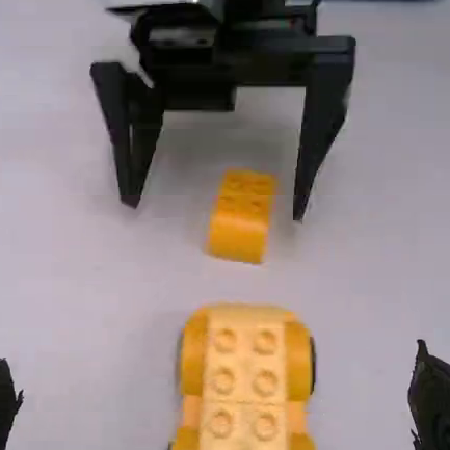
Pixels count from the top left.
The object referred to as the yellow block seen at 239,218 is roughly 2.1 in long.
The distance between the camera and the yellow block seen at 239,218 comes out to 8.9 in.
The real-world width of the yellow block seen at 239,218 is close to 1.2 in.
